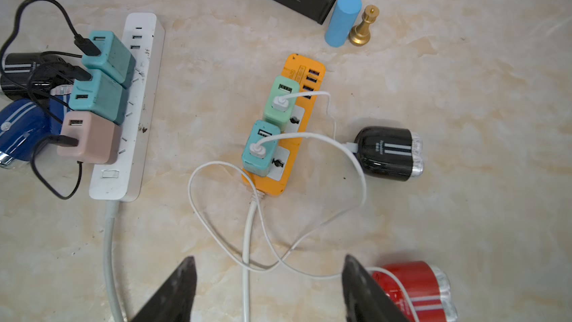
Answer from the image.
Q1. Along the gripper's pointing direction, how far is the fingertip plane from the orange power strip @ x=302, y=70 in cm? Answer in a sentence.
A1. The orange power strip @ x=302, y=70 lies ahead of the gripper tips, along the gripper axis, by 22.4 cm.

Q2. Lateral shift needed to align the end effector with the white power strip @ x=116, y=179 in cm? Answer in a sentence.
A2. The lateral shift required before the jaws line up with the white power strip @ x=116, y=179 is 16.5 cm left.

Q3. Sideways, where's the orange power strip @ x=302, y=70 compared to the fingertips in cm? Answer in a sentence.
A3. The lateral shift required before the jaws line up with the orange power strip @ x=302, y=70 is 3.8 cm right.

